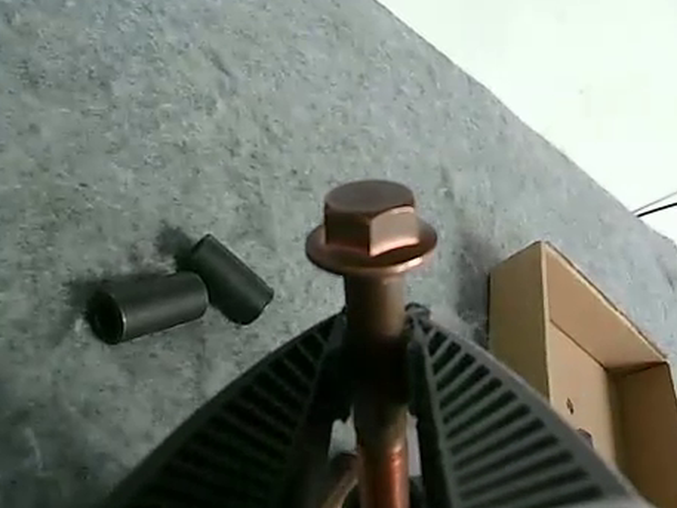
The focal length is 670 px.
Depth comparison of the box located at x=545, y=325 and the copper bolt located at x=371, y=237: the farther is the box.
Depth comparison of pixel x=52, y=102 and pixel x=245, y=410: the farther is pixel x=52, y=102.
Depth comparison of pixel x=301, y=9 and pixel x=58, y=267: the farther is pixel x=301, y=9.
